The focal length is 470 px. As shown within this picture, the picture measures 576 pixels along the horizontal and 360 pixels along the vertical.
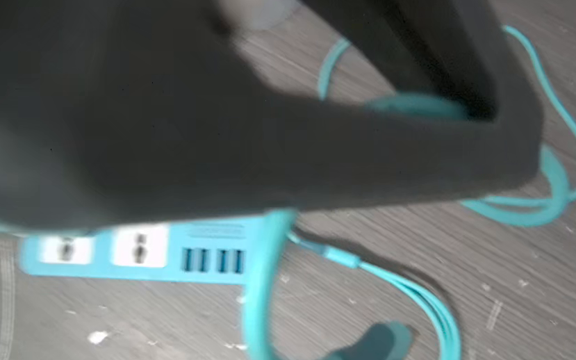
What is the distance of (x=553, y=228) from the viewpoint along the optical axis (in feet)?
0.878

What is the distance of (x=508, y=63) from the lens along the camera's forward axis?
0.070 metres

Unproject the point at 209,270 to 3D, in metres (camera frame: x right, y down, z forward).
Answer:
(-0.046, 0.050, 0.284)

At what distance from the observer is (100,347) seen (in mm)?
323

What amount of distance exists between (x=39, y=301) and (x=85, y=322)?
0.037m

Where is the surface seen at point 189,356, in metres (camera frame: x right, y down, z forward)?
(-0.063, 0.106, 0.307)

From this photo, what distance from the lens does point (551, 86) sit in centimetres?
28.0

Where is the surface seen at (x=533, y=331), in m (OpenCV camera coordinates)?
(0.145, 0.083, 0.262)

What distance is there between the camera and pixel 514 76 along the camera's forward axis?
7.1cm

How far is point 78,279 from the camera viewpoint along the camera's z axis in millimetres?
333

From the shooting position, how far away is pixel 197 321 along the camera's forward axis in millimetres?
309

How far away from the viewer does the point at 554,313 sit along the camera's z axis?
0.856ft

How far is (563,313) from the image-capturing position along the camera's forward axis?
260 millimetres
